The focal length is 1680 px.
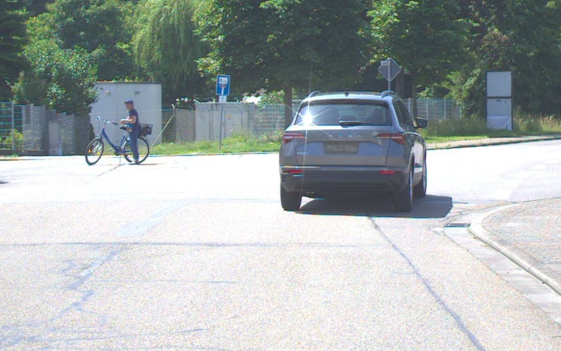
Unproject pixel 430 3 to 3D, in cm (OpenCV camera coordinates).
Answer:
(575, -656, 6426)

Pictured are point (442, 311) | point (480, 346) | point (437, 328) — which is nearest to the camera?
point (480, 346)

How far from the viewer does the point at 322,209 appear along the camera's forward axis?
22.8 m

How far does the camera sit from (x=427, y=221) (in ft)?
68.3

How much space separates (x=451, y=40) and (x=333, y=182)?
144ft

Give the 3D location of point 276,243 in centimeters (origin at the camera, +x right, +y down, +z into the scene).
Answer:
(-4, 72, 1772)

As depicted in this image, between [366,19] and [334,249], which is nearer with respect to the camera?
[334,249]

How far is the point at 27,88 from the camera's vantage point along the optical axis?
57.1m

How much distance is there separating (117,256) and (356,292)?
354 centimetres

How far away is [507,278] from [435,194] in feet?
33.3

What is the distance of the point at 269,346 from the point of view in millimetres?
10457

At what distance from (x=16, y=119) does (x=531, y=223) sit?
119 feet

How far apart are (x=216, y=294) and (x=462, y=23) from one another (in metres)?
53.1

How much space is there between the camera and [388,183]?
21.5 meters

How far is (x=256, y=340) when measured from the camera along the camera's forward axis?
34.9 feet

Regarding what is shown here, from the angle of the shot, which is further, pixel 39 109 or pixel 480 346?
pixel 39 109

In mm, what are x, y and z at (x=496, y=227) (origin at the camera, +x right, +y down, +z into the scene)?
(2526, 602, 19630)

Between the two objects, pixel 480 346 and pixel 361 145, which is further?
pixel 361 145

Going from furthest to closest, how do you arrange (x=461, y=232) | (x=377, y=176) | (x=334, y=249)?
(x=377, y=176) → (x=461, y=232) → (x=334, y=249)

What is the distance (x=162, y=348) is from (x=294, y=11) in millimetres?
50039

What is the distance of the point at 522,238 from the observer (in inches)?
705

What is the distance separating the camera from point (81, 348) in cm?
1060

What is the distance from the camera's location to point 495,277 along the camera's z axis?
14.6 meters
